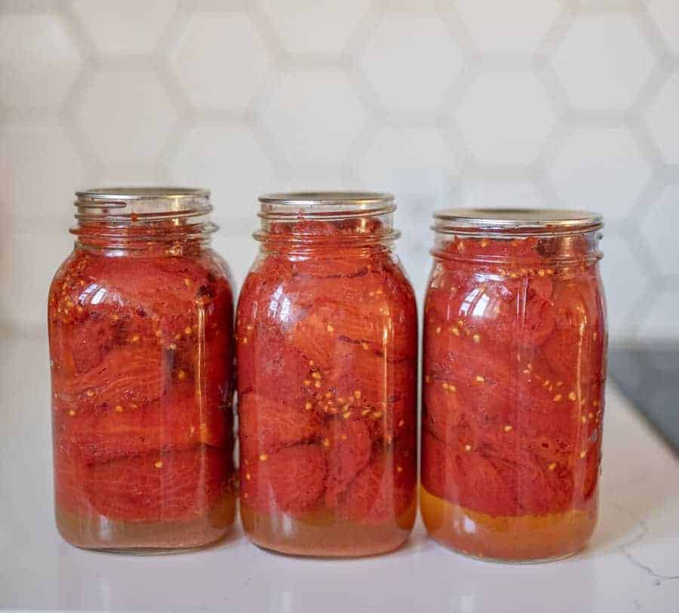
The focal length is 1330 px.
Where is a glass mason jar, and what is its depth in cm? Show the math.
Position in the image: (327, 380)
Endpoints: (327, 195), (330, 555)
Apparent size = √((330 − 327)² + (555 − 195)²) = 360 px
True size ≈ 17.7 cm
Depth = focal length × true size ÷ apparent size = 1330 × 17.7 ÷ 360 = 65.4 cm
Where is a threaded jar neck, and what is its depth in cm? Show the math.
Position in the image: (517, 235)
Endpoints: (434, 234), (600, 237)
Apparent size = √((600 − 434)² + (237 − 234)²) = 166 px
True size ≈ 8.0 cm
Depth = focal length × true size ÷ apparent size = 1330 × 8.0 ÷ 166 = 64.1 cm
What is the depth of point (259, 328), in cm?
65.1
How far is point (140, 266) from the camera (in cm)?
65.4
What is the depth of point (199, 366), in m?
0.660
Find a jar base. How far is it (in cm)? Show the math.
Position in the image: (147, 531)
Endpoints: (61, 534), (231, 527)
Apparent size = √((231 − 61)² + (534 − 527)²) = 170 px
True size ≈ 8.6 cm
Depth = focal length × true size ÷ apparent size = 1330 × 8.6 ÷ 170 = 67.3 cm
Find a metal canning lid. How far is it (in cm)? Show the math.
Position in the image: (515, 220)
Endpoints: (434, 220), (603, 220)
Apparent size = 603 − 434 = 169 px
True size ≈ 8.2 cm
Depth = focal length × true size ÷ apparent size = 1330 × 8.2 ÷ 169 = 64.5 cm
